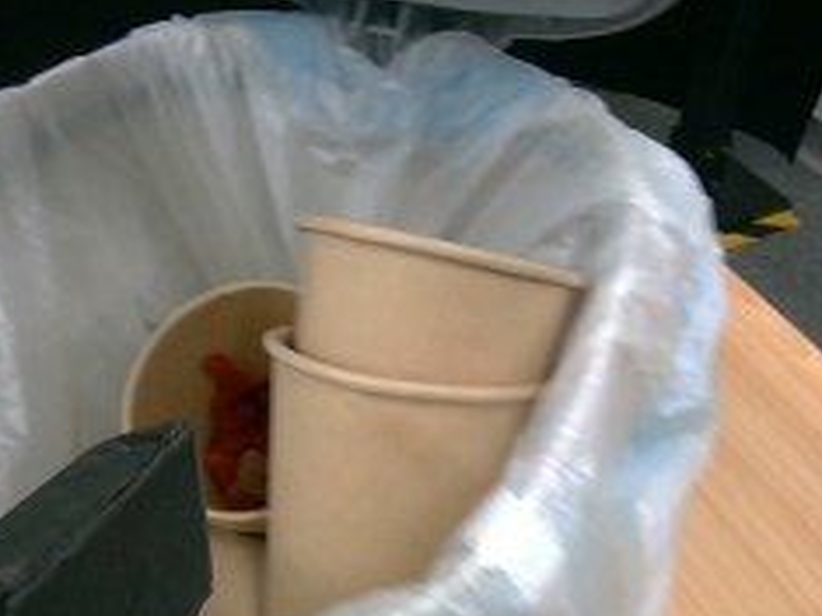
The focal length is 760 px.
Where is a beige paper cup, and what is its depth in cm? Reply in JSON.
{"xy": [428, 309], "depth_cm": 15.9}
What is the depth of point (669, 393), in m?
0.20
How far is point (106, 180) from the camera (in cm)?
24.2
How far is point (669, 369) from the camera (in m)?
0.19
